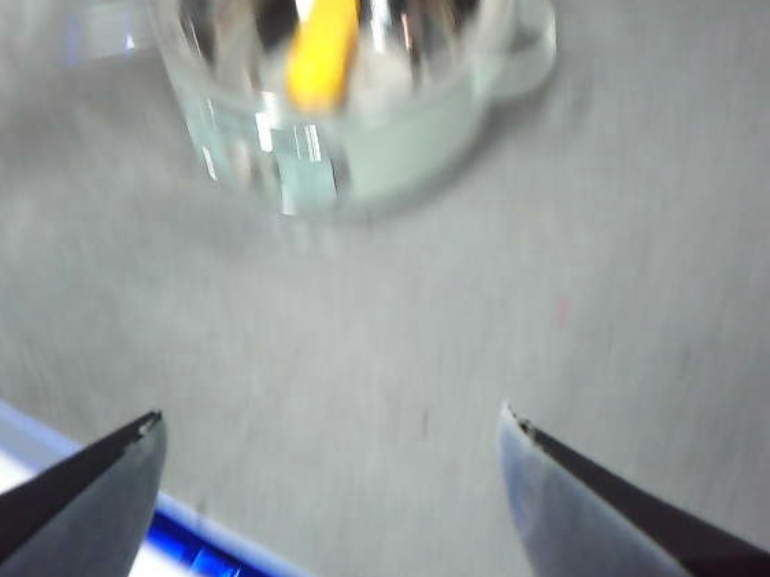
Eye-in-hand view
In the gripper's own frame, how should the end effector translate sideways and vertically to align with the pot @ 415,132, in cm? To line the gripper up with the pot @ 415,132 in its own frame, it should move 4.6 cm right and 3.4 cm up.
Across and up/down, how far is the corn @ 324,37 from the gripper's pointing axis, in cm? Move the gripper 1.4 cm left and 9.2 cm up.
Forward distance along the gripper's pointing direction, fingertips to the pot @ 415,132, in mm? 298 mm more.
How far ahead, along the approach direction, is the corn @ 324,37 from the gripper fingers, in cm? 39.2 cm ahead.
